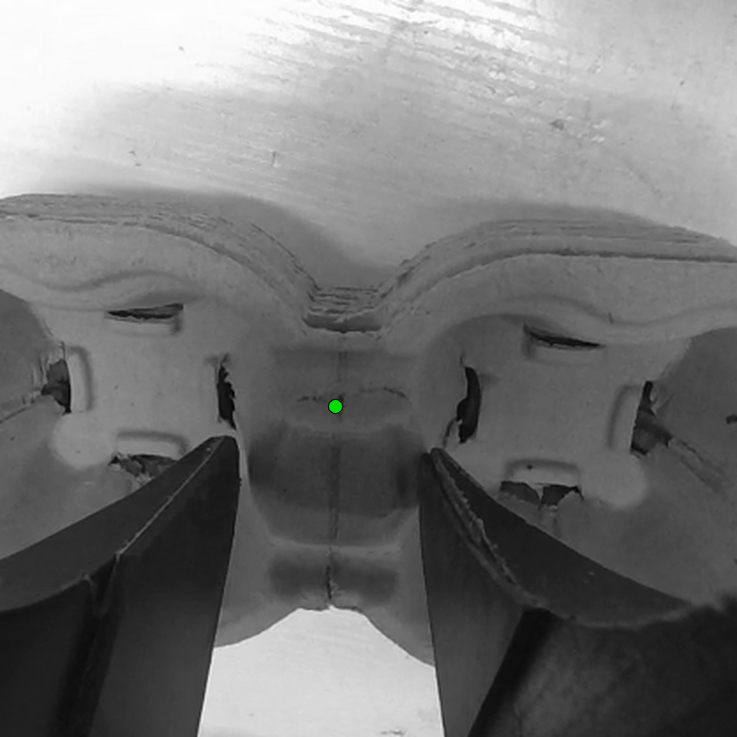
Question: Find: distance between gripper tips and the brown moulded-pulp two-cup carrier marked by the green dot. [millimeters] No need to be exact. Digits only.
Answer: 19

